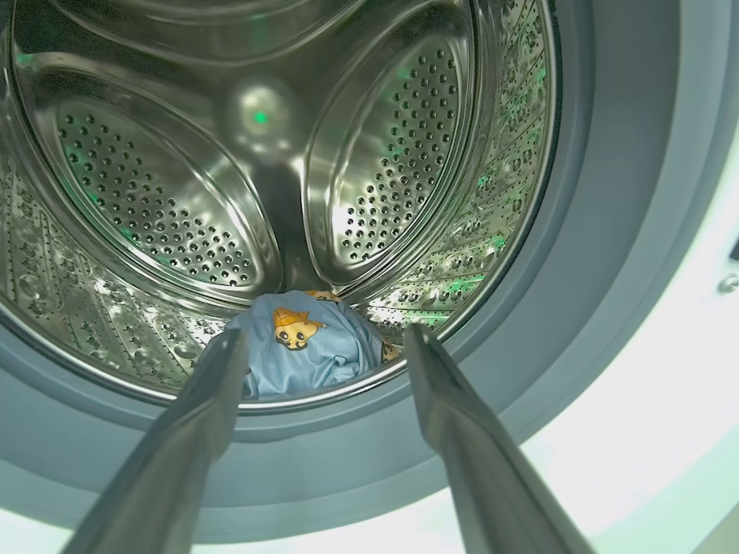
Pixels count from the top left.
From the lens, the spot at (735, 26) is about 4.5 inches away.
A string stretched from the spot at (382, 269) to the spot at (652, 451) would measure 13.0 inches.
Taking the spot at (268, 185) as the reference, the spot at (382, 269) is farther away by 2.9 inches.
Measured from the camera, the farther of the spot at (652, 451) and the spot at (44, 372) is the spot at (652, 451).
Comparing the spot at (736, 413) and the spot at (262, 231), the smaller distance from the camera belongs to the spot at (736, 413).
